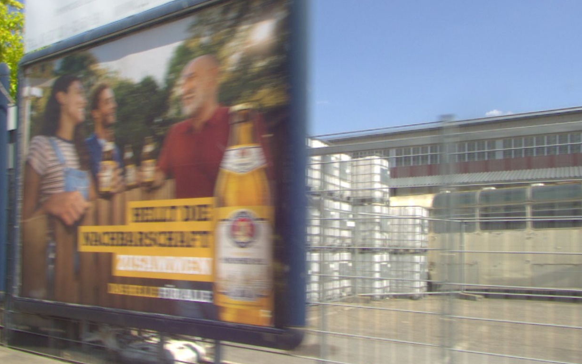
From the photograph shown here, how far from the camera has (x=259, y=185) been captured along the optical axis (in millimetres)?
3652

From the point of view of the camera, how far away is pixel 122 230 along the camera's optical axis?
4376 millimetres

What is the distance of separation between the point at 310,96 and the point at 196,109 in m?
1.08

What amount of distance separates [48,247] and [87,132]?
4.30 feet

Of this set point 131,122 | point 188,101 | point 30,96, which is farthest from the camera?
point 30,96

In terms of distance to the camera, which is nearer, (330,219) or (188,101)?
(330,219)

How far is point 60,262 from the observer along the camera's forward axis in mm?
4778

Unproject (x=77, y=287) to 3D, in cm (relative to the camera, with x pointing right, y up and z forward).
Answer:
(-220, -104, 462)

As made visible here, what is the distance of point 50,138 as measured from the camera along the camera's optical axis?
5060 mm

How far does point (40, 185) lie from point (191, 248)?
2.28m

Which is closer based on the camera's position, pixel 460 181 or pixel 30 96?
pixel 460 181

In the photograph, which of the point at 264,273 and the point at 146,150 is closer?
the point at 264,273

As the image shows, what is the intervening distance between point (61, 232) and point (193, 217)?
1848 millimetres

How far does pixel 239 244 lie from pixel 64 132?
8.39ft

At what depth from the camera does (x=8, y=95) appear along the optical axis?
5.46 metres

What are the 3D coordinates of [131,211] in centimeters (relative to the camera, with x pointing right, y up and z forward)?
(-152, -26, 434)

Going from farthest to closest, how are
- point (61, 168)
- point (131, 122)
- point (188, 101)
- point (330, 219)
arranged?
point (61, 168), point (131, 122), point (188, 101), point (330, 219)

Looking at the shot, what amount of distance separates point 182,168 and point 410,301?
28.5 feet

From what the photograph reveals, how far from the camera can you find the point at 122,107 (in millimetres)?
4538

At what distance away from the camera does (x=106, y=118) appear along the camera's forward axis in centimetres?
462

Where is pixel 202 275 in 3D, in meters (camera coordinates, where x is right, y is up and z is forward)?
(-0.75, -0.76, 3.85)

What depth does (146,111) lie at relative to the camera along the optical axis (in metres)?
4.35

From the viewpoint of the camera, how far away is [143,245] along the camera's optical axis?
4.22 m
